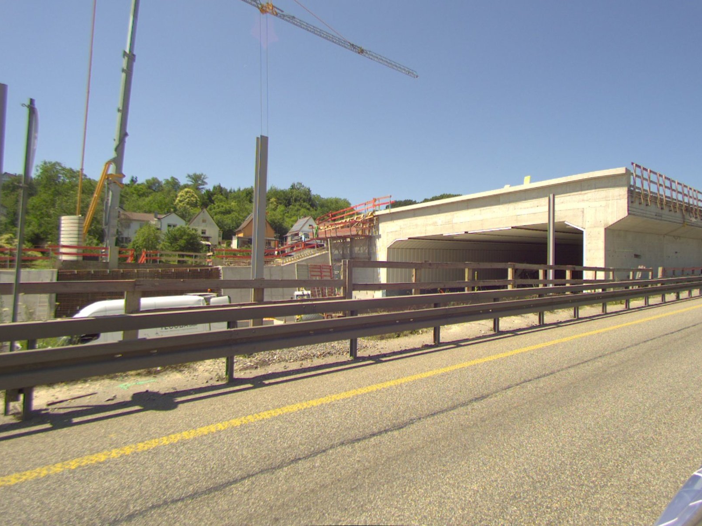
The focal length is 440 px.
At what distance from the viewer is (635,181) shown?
22292 millimetres

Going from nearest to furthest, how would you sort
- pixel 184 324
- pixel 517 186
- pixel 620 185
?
pixel 184 324 < pixel 620 185 < pixel 517 186

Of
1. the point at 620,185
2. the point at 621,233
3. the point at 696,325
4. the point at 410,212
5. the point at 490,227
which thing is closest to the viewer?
the point at 696,325

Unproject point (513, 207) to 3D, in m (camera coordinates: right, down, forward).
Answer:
(10.29, -3.33, 27.22)

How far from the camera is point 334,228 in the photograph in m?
41.5

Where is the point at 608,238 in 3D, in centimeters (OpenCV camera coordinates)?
(1370, -127, 2292)

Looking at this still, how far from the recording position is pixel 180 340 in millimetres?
15832

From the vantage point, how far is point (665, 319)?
11.2m

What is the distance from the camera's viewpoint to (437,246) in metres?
39.6

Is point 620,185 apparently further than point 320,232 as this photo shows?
No

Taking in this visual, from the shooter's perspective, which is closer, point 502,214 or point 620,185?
point 620,185

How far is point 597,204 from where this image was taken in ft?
76.7

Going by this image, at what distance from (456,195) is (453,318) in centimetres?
2387

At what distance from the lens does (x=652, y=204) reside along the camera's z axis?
24199 mm

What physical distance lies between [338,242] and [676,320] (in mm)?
31740

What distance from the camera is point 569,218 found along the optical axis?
24491mm

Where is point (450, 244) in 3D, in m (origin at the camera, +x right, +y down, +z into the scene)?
(9.35, -1.63, 40.48)

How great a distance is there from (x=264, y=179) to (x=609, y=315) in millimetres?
10049

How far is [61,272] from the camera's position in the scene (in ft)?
88.6

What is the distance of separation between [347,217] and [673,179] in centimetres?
2410

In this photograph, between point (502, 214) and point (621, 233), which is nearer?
point (621, 233)

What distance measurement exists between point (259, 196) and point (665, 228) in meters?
28.3

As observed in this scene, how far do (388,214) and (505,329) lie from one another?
89.3 feet
